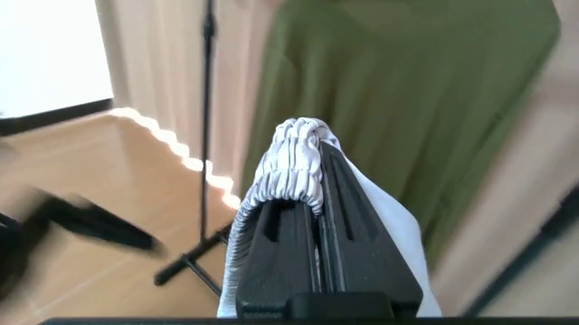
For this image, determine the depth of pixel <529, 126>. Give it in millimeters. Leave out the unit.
556
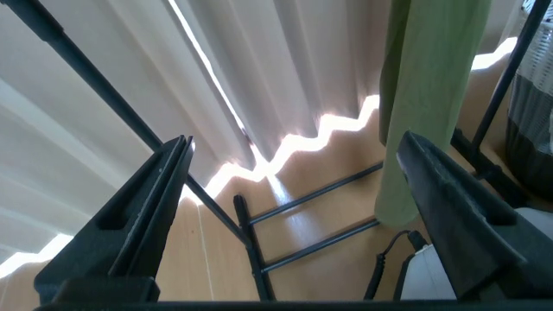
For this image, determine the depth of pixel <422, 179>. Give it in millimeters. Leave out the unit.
141
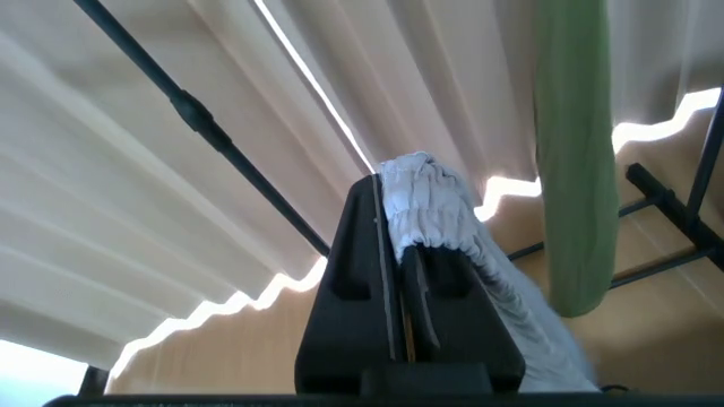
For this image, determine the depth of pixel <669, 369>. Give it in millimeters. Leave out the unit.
740
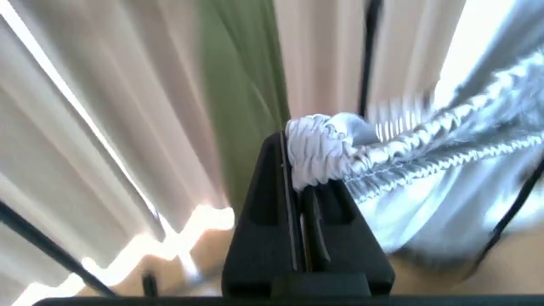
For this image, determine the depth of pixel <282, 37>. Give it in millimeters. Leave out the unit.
736
